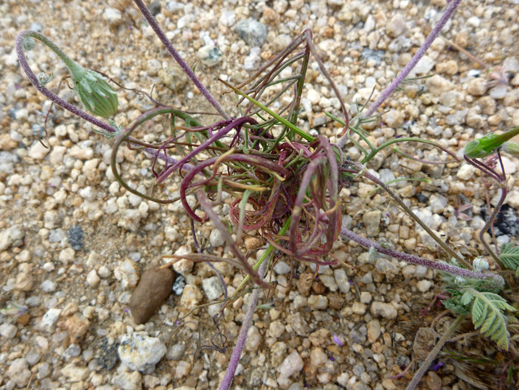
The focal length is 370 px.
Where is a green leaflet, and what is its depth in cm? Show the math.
Position in the image: (482, 312)
Edges: (447, 289), (509, 333)
Size in pixels = sqrt((509 - 447)^2 + (333 - 289)^2) = 76 px
True size ≈ 2.0 cm
Distance from the camera = focal length * true size / size in pixels = 370 * 2.0 / 76 = 9.7 cm
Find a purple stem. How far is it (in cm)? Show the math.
Position in the image: (421, 260)
Edges: (341, 233), (503, 283)
Size in pixels = sqrt((503 - 341)^2 + (283 - 233)^2) = 170 px
True size ≈ 4.9 cm
Distance from the camera = focal length * true size / size in pixels = 370 * 4.9 / 170 = 10.7 cm
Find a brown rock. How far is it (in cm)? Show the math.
Position in the image: (150, 293)
Edges: (135, 321), (166, 268)
Size in pixels = sqrt((166 - 135)^2 + (321 - 268)^2) = 61 px
True size ≈ 2.1 cm
Distance from the camera = focal length * true size / size in pixels = 370 * 2.1 / 61 = 12.7 cm
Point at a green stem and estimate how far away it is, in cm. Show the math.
Position in the image: (273, 113)
Edges: (221, 80), (313, 140)
Size in pixels = sqrt((313 - 221)^2 + (140 - 80)^2) = 110 px
True size ≈ 2.7 cm
Distance from the camera = focal length * true size / size in pixels = 370 * 2.7 / 110 = 9.1 cm
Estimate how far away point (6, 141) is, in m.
0.148
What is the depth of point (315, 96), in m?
0.147
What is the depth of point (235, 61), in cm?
15.6
